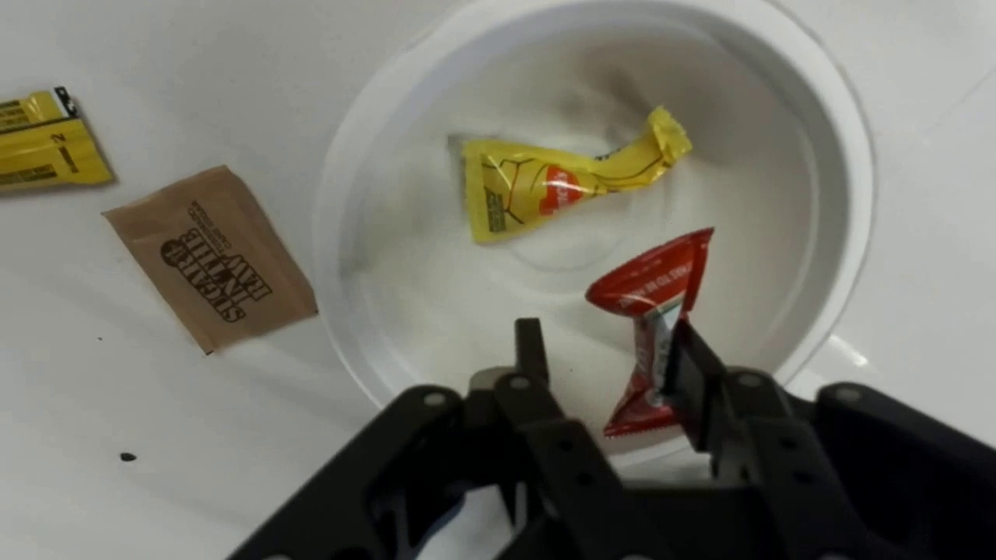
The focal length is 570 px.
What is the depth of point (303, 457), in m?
0.26
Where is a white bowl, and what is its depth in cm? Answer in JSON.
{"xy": [852, 155], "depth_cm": 14.4}
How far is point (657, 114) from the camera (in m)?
0.17
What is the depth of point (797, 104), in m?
0.14
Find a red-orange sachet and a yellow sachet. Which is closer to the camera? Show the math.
Red-orange sachet: pixel (650, 288), depth: about 15.2 cm
Yellow sachet: pixel (537, 187), depth: about 18.2 cm
Comparison: 15.2 < 18.2
Answer: red-orange sachet
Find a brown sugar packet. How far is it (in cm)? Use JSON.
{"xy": [219, 264], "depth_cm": 20.3}
